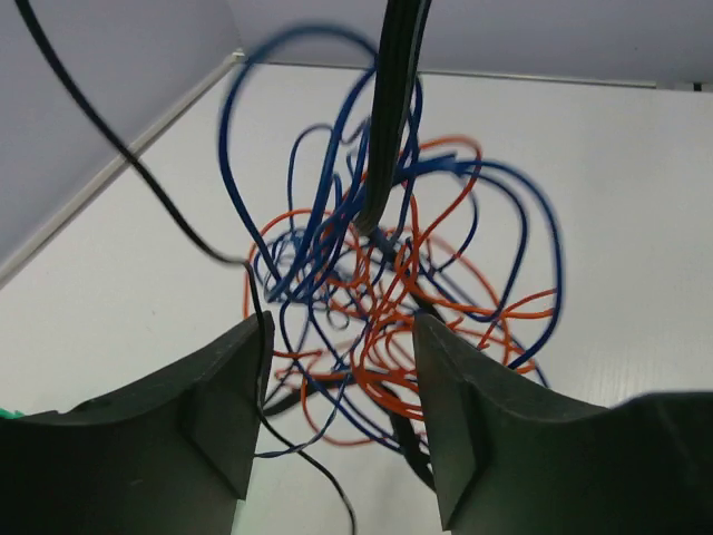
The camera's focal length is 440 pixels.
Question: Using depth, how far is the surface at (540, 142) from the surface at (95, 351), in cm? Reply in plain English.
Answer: The vector from the surface at (540, 142) to the surface at (95, 351) has a length of 49.8 centimeters.

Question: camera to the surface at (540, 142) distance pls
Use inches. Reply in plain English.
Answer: The surface at (540, 142) appears at a camera distance of 18.9 inches.

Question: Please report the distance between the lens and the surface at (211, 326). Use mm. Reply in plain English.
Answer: The distance from the camera to the surface at (211, 326) is 389 millimeters.

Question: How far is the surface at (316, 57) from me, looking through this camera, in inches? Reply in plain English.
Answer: The surface at (316, 57) has a depth from the camera of 28.4 inches.

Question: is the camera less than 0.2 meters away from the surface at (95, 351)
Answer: No.

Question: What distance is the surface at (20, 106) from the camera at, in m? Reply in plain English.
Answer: The surface at (20, 106) appears at a camera distance of 0.478 meters.

